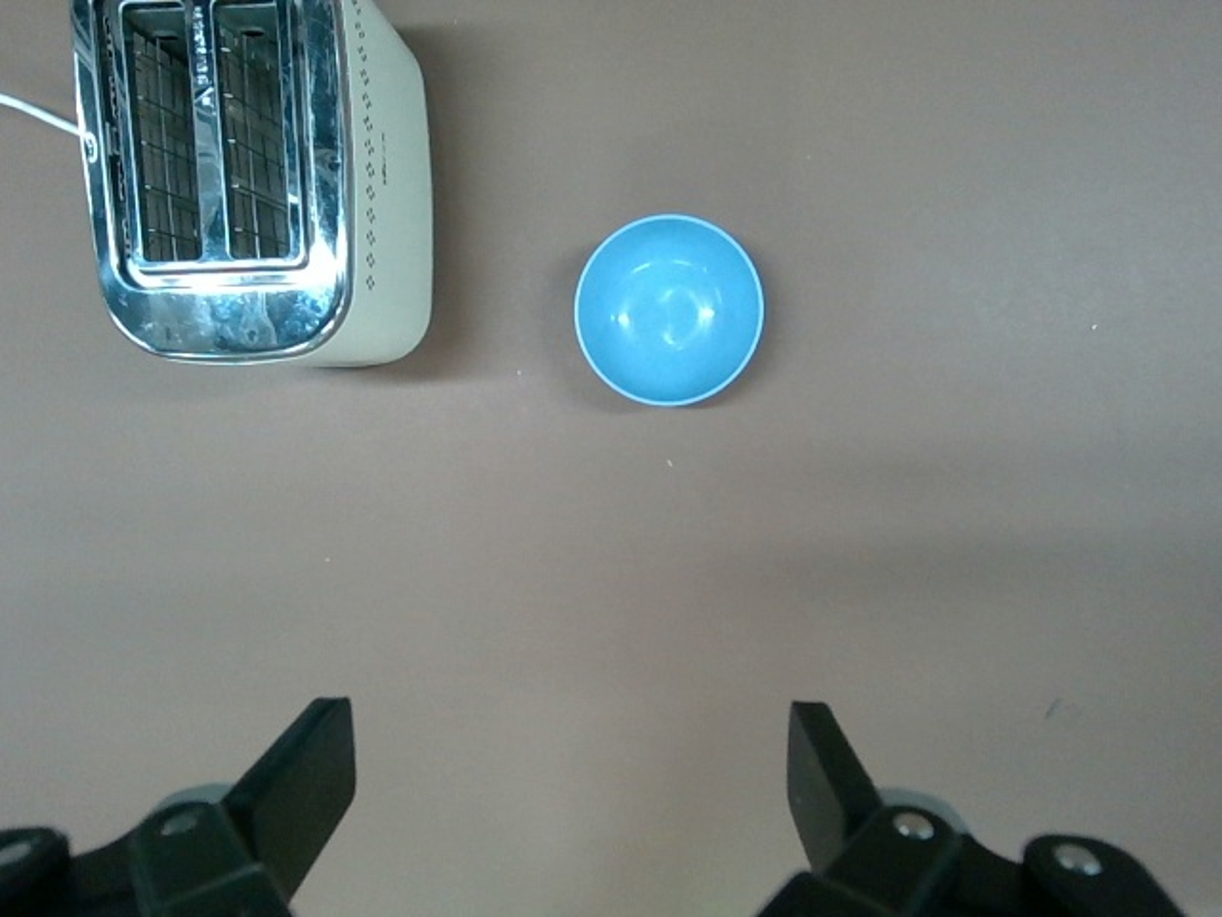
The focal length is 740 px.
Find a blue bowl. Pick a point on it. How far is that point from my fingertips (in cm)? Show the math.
Where the fingertips would meet: at (570, 746), depth ≈ 16.4 cm
Blue bowl: at (669, 310), depth ≈ 56.3 cm
Forward = object depth - fingertip depth = 56.3 - 16.4 = 39.9 cm
Right of the fingertips ≈ 5.0 cm
Down from the fingertips ≈ -18.1 cm
Total distance = sqrt(forward^2 + right^2 + down^2) = sqrt(39.9^2 + 5.0^2 + (-18.1)^2) = 44.1 cm
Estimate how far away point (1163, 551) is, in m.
0.58
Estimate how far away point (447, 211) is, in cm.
58.0
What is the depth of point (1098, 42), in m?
0.54
